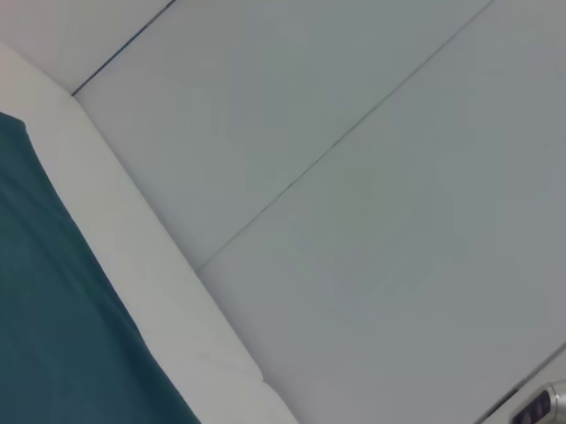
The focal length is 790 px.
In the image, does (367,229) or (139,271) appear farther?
(367,229)

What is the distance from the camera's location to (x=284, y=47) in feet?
3.733

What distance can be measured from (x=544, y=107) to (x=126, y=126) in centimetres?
60.1

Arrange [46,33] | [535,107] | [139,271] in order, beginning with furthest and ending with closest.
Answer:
[46,33] > [535,107] > [139,271]

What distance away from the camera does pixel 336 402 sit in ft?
3.083

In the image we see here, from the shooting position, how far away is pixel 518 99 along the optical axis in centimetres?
97.8

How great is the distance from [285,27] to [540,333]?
21.95 inches

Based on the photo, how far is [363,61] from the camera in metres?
1.083

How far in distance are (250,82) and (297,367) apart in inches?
16.49

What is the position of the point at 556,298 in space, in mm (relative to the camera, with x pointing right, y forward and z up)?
(300, 881, -95)

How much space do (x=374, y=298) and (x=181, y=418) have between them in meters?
0.417

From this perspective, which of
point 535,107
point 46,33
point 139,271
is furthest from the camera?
point 46,33

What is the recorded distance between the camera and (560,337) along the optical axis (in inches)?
34.13

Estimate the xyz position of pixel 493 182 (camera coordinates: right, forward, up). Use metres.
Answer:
(0.253, 0.955, 0.035)

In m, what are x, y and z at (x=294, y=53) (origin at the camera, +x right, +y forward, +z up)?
(0.017, 1.128, 0.226)

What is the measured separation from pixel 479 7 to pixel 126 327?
65.7cm

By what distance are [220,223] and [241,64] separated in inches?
9.58

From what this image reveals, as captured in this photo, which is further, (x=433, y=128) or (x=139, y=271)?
(x=433, y=128)

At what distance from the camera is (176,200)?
3.700 feet

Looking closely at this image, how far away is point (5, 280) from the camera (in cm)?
53.9

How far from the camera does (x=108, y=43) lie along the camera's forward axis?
48.05 inches

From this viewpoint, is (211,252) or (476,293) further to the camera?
(211,252)

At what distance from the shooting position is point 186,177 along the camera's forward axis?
3.718ft
